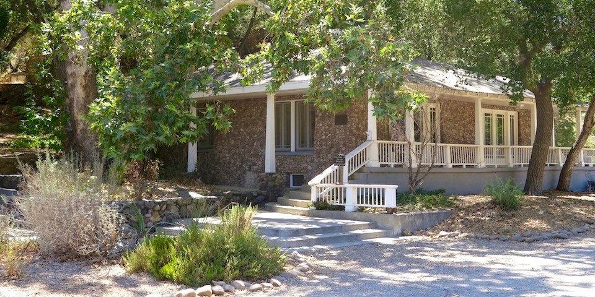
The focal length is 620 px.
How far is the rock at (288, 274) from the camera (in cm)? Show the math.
Edges: (279, 275), (297, 274)
Physical size: about 25.3 cm
Apparent size = sqrt((297 - 279)^2 + (275 - 274)^2) = 18 px
Distance = focal length * physical size / apparent size = 620 * 25.3 / 18 = 871.4 cm
